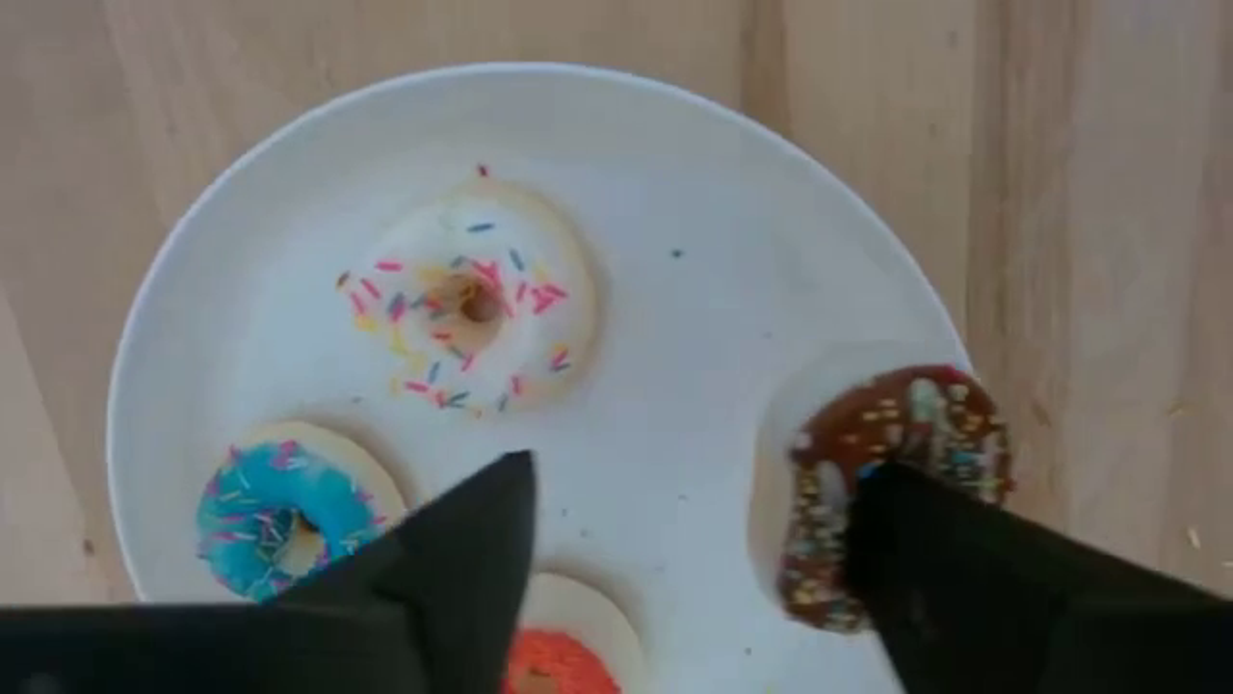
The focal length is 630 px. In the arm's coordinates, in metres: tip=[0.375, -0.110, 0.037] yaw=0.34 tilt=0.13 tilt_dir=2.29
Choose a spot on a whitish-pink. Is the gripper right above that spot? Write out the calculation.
Whitish-pink: at (469, 319)
Spot straight below the gripper: (674, 401)
Error right in the image ≈ -0.043 m
Error up in the image ≈ 0.022 m
Image right, in the arm's axes = (cos(yaw), sin(yaw)) = (cos(0.34), sin(0.34)) = (0.943, 0.333)
Image up, in the arm's axes = (-sin(yaw), cos(yaw)) = (-0.333, 0.943)
Move = error right × image right + error up × image up = -0.043 × (0.943, 0.333) + 0.022 × (-0.333, 0.943) = (-0.048, 0.006) m
Goal = tip + move = (0.375, -0.110) + (-0.048, 0.006) = (0.327, -0.104) m
Length of the move = √((-0.048)² + 0.006²) = 0.048 m
Lined up (within 0.02 m)? 0.048 ≥ 0.02, so no
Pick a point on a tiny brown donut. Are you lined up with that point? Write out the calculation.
Tiny brown donut: at (850, 428)
Spot straight below the gripper: (674, 401)
Error right in the image ≈ 0.023 m
Error up in the image ≈ 0.014 m (as if seen from straight overhead; perspective puts the point's pixel below the landing spot)
Image right, in the arm's axes = (cos(yaw), sin(yaw)) = (cos(0.34), sin(0.34)) = (0.943, 0.333)
Image up, in the arm's axes = (-sin(yaw), cos(yaw)) = (-0.333, 0.943)
Move = error right × image right + error up × image up = 0.023 × (0.943, 0.333) + 0.014 × (-0.333, 0.943) = (0.017, 0.021) m
Goal = tip + move = (0.375, -0.110) + (0.017, 0.021) = (0.392, -0.089) m
Length of the move = √(0.017² + 0.021²) = 0.027 m
Lined up (within 0.02 m)? 0.027 ≥ 0.02, so no
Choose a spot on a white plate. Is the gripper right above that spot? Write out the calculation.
White plate: at (677, 232)
Spot straight below the gripper: (674, 401)
Error right in the image ≈ 0.000 m
Error up in the image ≈ 0.039 m
Image right, in the arm's axes = (cos(yaw), sin(yaw)) = (cos(0.34), sin(0.34)) = (0.943, 0.333)
Image up, in the arm's axes = (-sin(yaw), cos(yaw)) = (-0.333, 0.943)
Move = error right × image right + error up × image up = 0.000 × (0.943, 0.333) + 0.039 × (-0.333, 0.943) = (-0.013, 0.037) m
Goal = tip + move = (0.375, -0.110) + (-0.013, 0.037) = (0.362, -0.073) m
Length of the move = √((-0.013)² + 0.037²) = 0.039 m
Lined up (within 0.02 m)? 0.039 ≥ 0.02, so no
